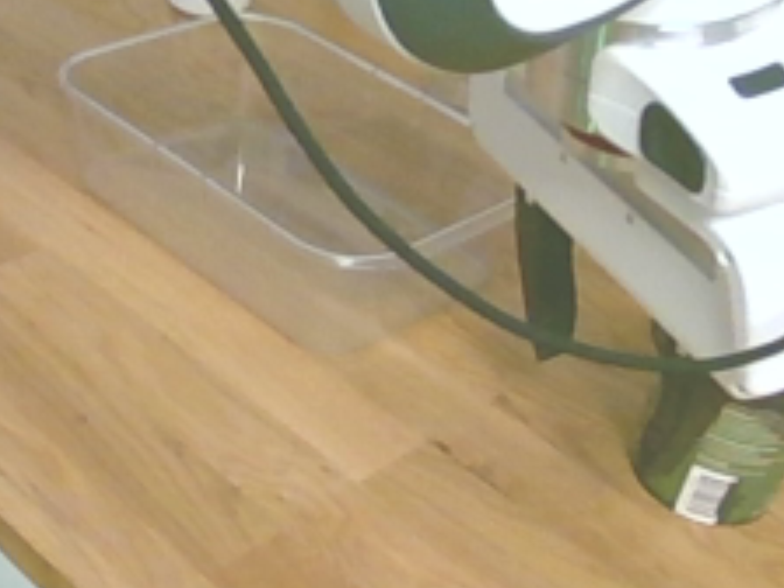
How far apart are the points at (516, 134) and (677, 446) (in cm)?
14.5
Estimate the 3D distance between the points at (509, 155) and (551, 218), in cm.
3.3
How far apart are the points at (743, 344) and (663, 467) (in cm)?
12.1
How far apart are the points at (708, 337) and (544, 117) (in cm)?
11.9
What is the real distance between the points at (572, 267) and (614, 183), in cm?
9.9
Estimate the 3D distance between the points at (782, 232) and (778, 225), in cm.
0.3
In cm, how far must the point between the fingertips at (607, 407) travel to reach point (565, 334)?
4.2
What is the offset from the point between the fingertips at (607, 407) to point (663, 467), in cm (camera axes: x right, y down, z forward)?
1.1, 2.3, -4.4
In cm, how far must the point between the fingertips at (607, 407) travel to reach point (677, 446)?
5.7
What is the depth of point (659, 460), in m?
0.56
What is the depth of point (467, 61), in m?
0.39
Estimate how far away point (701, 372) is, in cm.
51.8
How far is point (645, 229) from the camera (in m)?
0.50
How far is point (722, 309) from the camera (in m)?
0.47
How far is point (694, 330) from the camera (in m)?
0.49
